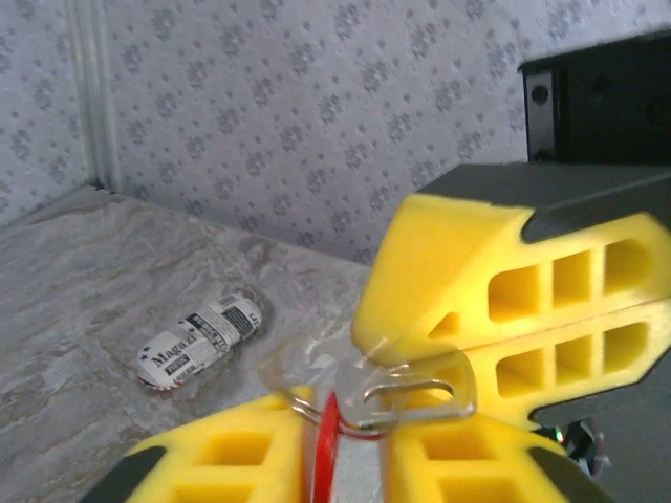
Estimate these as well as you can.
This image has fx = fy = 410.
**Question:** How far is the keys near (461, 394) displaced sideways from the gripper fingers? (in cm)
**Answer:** right: 2.0 cm

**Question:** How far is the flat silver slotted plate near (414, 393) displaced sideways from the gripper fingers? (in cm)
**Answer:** right: 1.3 cm

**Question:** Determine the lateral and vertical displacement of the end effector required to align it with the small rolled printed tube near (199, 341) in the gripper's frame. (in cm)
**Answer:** left: 16.5 cm, down: 22.0 cm

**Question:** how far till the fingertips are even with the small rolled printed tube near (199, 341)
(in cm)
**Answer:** approx. 30.6 cm

